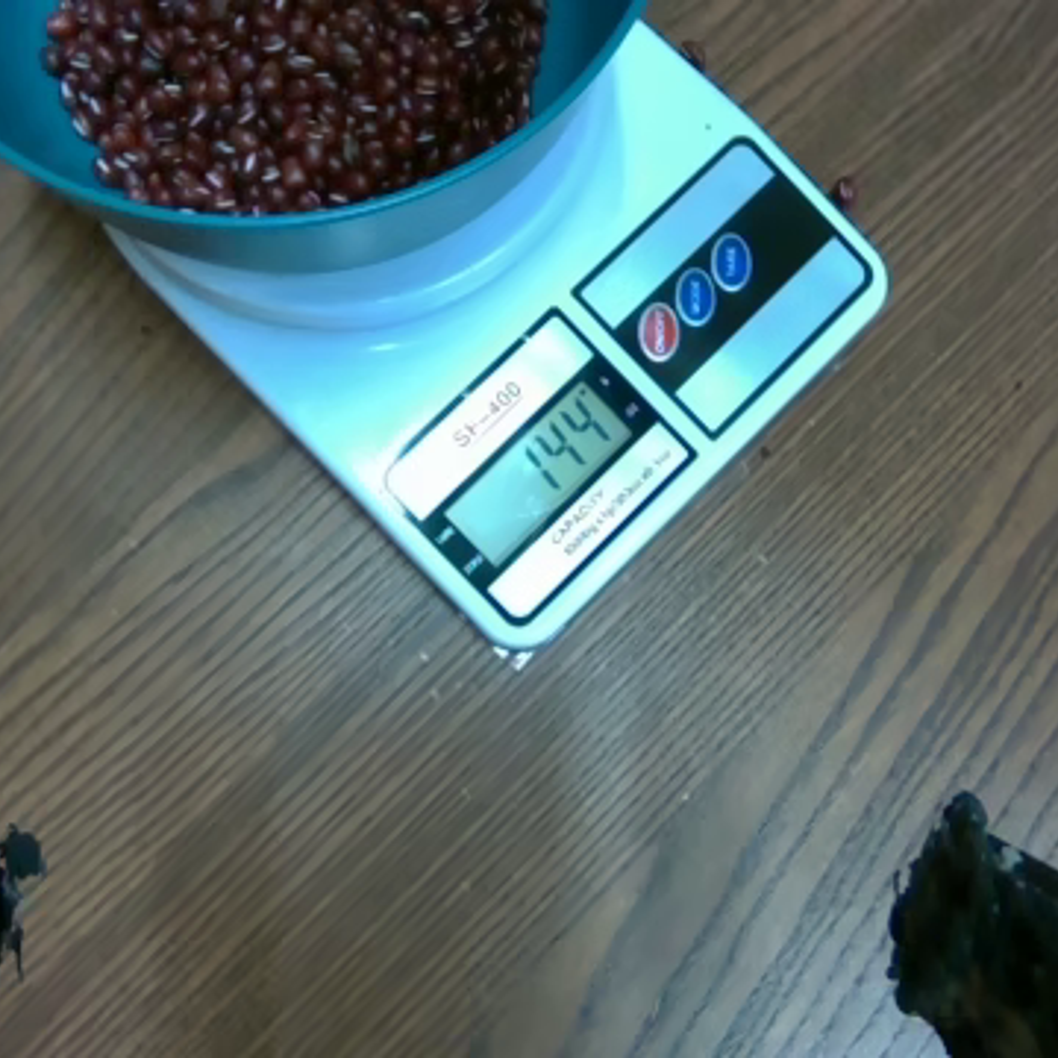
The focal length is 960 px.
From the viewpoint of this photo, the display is 254 mm away.
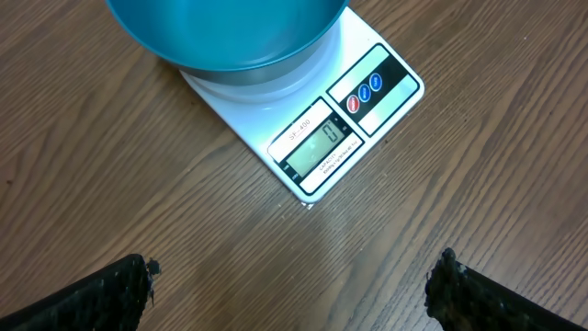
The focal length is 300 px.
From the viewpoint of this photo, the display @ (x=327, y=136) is 255 mm away.
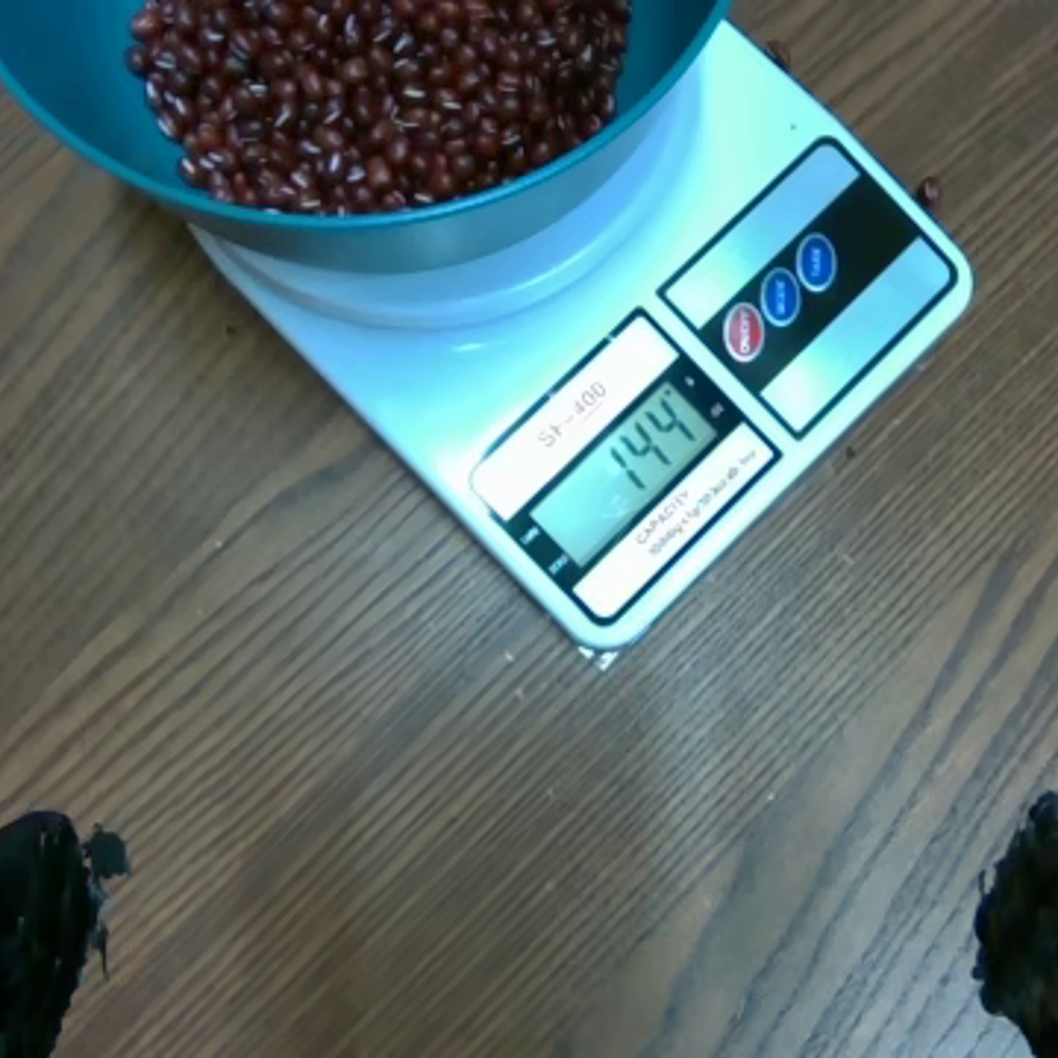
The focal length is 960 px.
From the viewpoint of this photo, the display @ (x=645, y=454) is 254 mm away.
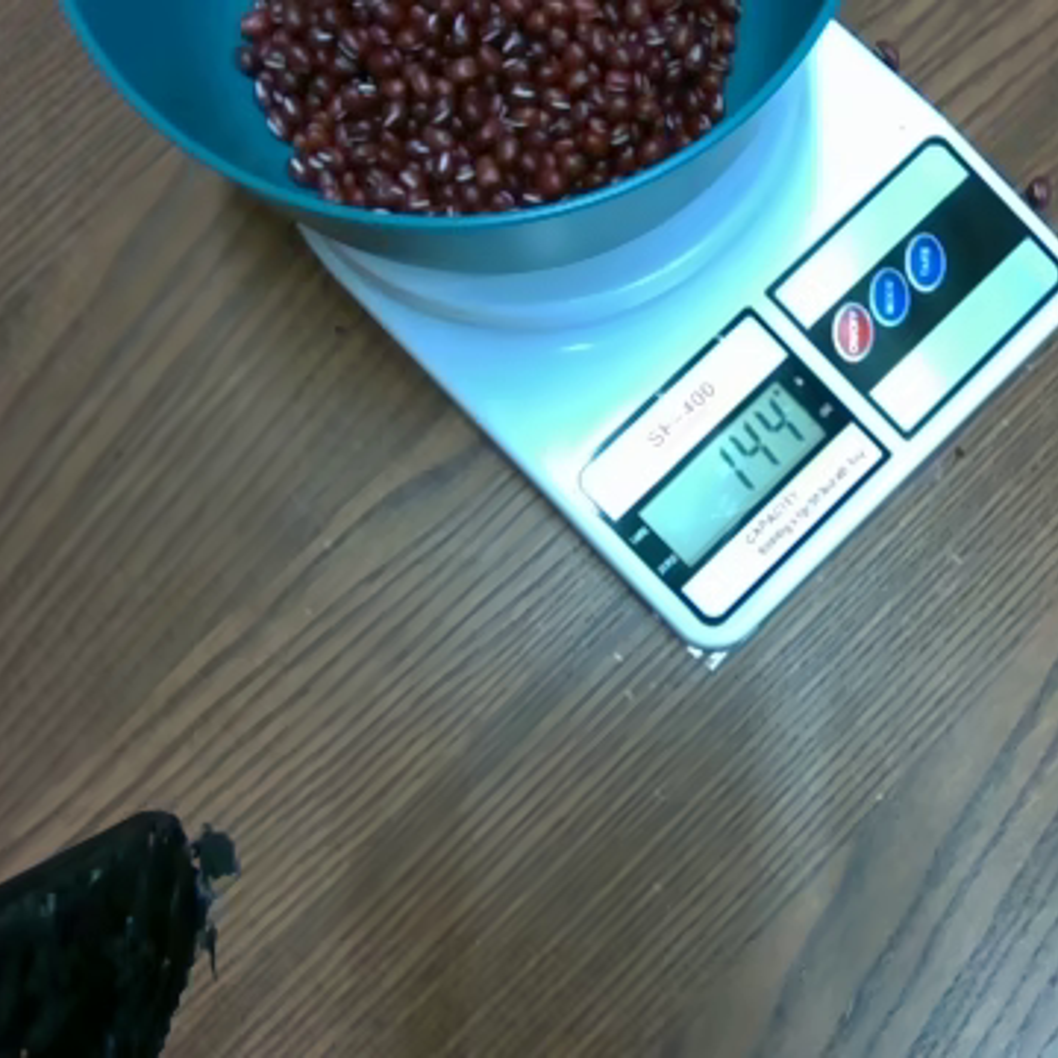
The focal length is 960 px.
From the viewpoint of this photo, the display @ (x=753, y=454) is 254 mm away.
